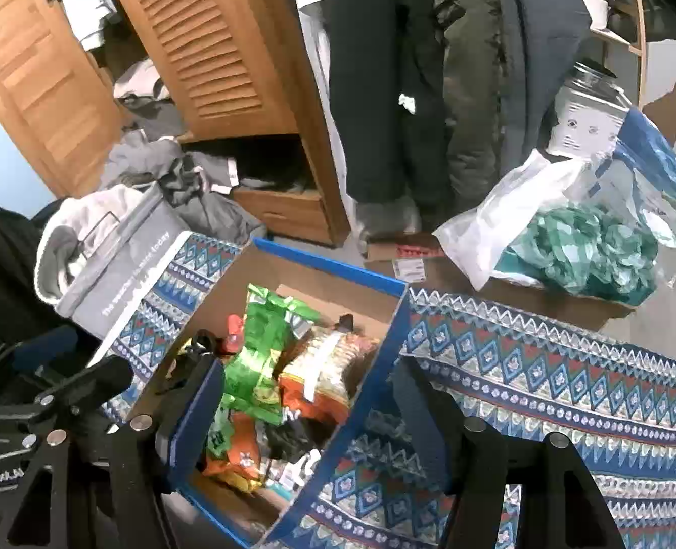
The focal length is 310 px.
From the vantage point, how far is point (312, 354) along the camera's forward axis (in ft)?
0.87

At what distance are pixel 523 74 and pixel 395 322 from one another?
0.40m

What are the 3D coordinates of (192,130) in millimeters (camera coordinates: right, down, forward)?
(-424, -438, 790)

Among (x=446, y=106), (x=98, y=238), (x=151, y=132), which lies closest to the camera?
(x=446, y=106)

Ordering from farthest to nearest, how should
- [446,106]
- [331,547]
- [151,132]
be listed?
[151,132] > [446,106] > [331,547]

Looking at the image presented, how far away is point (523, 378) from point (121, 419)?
61.1 cm

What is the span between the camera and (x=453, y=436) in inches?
2.81

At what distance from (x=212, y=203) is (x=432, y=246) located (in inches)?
27.10

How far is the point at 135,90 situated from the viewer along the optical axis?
0.73m

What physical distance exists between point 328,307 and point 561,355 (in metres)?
0.34

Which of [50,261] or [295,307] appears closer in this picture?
[295,307]

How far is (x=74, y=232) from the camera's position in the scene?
488 millimetres

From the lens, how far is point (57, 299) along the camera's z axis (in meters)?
0.44

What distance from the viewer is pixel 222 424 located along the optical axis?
26.6cm

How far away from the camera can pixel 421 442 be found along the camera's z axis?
8.2cm

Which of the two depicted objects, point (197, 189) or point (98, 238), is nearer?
point (98, 238)

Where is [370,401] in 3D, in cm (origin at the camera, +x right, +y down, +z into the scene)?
(3.9, 14.2, 32.9)

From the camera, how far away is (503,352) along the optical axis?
0.35 m

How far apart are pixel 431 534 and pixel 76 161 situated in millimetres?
1346

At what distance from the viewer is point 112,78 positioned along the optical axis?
0.75 m

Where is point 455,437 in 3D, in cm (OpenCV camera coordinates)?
(3.2, 4.3, 7.1)

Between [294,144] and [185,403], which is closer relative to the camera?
[185,403]

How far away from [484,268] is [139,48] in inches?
52.09
